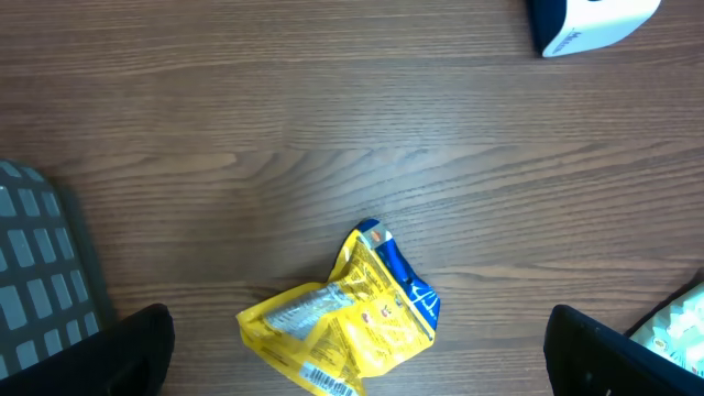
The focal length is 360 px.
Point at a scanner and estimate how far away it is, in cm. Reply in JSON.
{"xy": [594, 21], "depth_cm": 31.0}
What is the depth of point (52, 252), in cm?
27.0
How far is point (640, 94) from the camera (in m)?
0.37
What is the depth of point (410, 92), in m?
0.36
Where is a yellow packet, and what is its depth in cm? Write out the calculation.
Location: (347, 319)
Endpoints: (279, 372), (413, 270)
Size in pixels = sqrt((413 - 279)**2 + (372 - 270)**2) = 168 px
Actual size ~ 14.8 cm
Distance from the camera = focal length * actual size / size in pixels = 360 * 14.8 / 168 = 31.7 cm
